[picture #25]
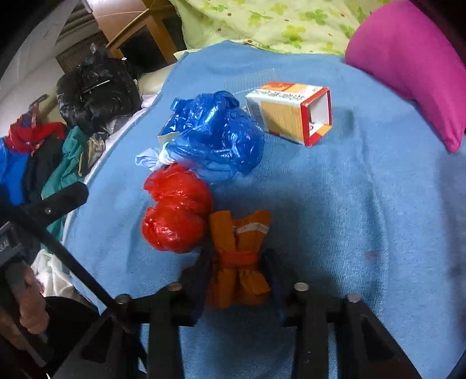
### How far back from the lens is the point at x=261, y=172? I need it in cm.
16.6

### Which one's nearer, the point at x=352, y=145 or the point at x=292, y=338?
point at x=292, y=338

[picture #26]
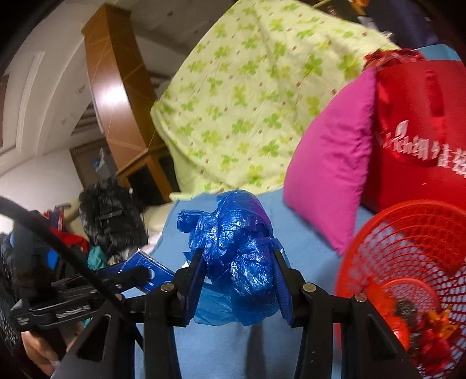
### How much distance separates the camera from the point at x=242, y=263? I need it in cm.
10.2

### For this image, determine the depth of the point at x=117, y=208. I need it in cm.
89.9

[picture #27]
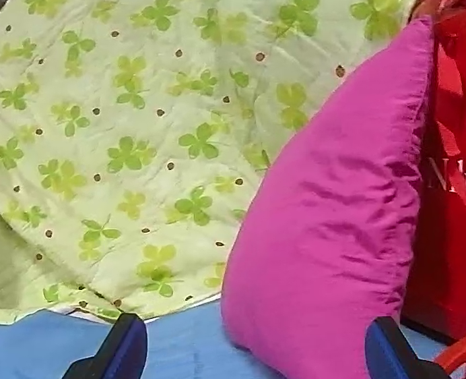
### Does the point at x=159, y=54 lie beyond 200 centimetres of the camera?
no

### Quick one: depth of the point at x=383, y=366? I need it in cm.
10.2

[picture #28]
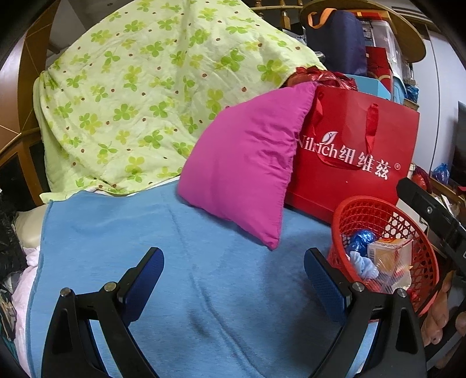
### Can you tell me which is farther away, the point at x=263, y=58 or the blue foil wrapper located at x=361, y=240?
point at x=263, y=58

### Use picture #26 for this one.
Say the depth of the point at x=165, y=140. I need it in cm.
114.4

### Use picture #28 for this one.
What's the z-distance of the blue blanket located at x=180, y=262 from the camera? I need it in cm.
34.0

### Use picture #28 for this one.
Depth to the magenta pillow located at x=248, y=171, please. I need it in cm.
35.6

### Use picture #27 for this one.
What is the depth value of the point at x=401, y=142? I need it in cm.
33.9

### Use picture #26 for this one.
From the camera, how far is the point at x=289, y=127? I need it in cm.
89.1

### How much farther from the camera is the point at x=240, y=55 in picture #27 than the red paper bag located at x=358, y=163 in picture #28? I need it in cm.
53.2

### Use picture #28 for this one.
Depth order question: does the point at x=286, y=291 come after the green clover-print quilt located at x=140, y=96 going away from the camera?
no

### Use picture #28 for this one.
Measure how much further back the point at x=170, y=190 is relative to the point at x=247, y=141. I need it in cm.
25.5

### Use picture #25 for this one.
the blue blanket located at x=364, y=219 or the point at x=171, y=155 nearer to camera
blue blanket located at x=364, y=219

